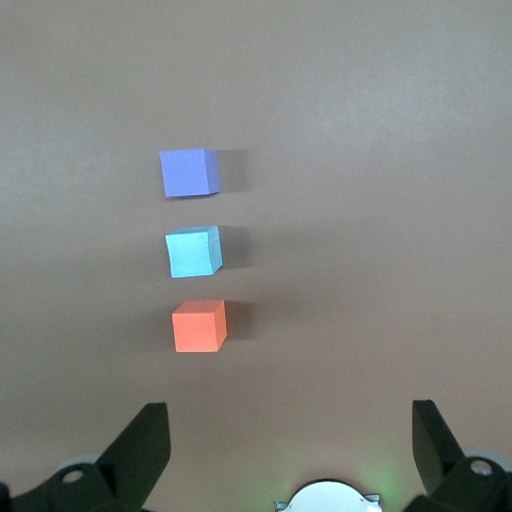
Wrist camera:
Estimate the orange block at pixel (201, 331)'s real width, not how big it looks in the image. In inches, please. My estimate is 3.0 in.
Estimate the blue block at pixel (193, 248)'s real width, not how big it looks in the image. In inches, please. My estimate is 2.9 in.
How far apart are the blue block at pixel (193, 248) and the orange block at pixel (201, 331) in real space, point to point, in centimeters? Roughly 12.6 cm in a straight line.
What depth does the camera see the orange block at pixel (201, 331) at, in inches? Around 23.6 in.
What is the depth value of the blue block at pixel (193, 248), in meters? 0.561 m from the camera.
